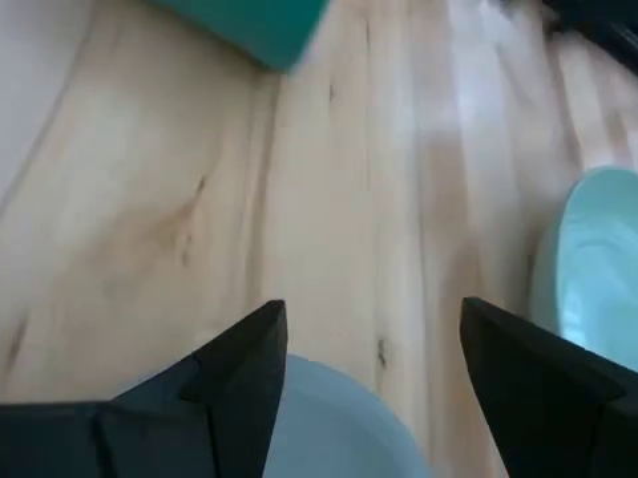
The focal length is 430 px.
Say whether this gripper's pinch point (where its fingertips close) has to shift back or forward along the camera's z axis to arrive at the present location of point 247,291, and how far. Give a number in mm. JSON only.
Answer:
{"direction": "forward", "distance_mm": 39}

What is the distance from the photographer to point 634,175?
0.268 meters

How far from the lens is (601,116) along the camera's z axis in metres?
0.365

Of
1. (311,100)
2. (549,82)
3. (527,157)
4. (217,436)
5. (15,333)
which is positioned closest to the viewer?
(217,436)

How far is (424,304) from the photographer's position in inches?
7.37

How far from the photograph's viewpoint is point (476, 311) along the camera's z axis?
9.6cm

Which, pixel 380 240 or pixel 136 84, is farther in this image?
pixel 380 240

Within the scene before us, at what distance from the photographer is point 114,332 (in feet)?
0.407

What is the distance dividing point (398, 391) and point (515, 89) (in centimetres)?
23.7

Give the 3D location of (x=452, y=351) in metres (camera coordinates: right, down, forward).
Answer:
(0.059, 0.050, 0.187)

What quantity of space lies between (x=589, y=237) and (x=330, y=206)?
7.09 inches

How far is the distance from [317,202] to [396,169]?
0.053 metres

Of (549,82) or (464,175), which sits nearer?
(464,175)

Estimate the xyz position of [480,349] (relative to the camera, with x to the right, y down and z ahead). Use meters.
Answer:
(0.035, 0.024, 0.092)

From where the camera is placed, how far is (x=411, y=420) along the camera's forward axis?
0.539ft

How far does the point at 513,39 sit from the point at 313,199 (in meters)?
0.252

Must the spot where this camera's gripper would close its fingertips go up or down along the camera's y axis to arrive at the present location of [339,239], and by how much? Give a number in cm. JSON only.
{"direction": "up", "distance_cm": 2.0}

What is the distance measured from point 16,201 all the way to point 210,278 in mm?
58

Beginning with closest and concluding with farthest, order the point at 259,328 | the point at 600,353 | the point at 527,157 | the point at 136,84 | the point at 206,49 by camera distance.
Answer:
the point at 259,328 → the point at 136,84 → the point at 206,49 → the point at 600,353 → the point at 527,157

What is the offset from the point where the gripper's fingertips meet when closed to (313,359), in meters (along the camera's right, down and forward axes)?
(-0.016, 0.022, 0.043)

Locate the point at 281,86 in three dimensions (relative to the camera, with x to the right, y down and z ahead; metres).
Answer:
(-0.016, -0.066, 0.187)

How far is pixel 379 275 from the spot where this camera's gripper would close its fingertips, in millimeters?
72

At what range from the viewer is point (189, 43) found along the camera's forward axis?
0.559 ft

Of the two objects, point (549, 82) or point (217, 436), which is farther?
point (549, 82)

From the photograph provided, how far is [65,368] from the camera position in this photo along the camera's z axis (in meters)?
0.115

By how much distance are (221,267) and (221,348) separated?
0.234 ft

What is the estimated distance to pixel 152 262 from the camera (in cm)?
13.6
